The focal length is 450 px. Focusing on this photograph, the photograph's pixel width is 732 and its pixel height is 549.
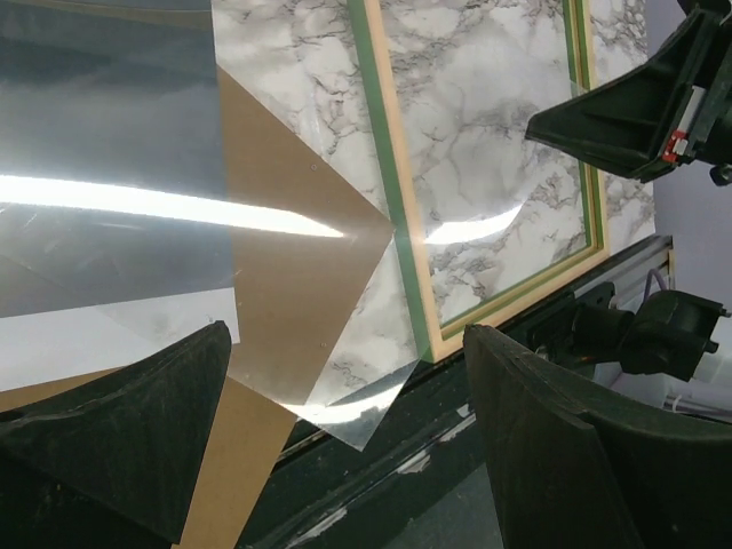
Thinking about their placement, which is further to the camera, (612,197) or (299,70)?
(612,197)

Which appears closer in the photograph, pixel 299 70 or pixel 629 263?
pixel 299 70

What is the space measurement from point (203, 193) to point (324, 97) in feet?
0.395

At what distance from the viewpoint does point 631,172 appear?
316 millimetres

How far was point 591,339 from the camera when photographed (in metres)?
0.534

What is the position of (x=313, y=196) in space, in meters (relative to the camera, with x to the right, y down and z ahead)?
(-0.040, -0.062, 0.330)

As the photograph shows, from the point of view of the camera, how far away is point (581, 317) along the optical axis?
0.553 metres

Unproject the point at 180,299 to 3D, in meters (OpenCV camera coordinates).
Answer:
(-0.118, 0.012, 0.279)

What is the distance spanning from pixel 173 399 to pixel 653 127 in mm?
323

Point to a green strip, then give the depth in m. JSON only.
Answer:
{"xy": [389, 195], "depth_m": 0.372}

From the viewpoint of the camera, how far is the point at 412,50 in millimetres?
382

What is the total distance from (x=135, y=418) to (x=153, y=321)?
0.200 meters

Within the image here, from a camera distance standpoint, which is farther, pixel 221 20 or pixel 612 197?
pixel 612 197

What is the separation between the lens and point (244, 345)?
30.6 centimetres

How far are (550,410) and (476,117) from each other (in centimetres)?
40.3

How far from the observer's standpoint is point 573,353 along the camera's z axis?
0.560 m

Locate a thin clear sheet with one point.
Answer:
(366,423)

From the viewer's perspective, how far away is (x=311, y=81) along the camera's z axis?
327 millimetres

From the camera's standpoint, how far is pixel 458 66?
1.368ft
